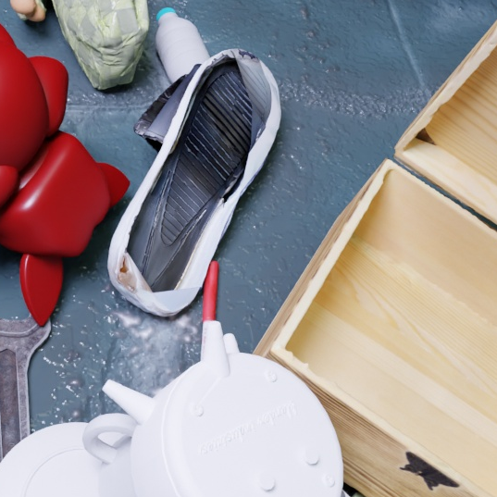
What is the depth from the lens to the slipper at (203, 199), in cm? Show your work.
Edge pixels: (248, 52), (122, 296)
Real span across the view: about 23.4 cm
Span in the image = sqrt((248 - 122)^2 + (296 - 52)^2) = 275 px
Focal length: about 850 px
Depth = focal length * real span / span in the image = 850 * 23.4 / 275 = 72.3 cm
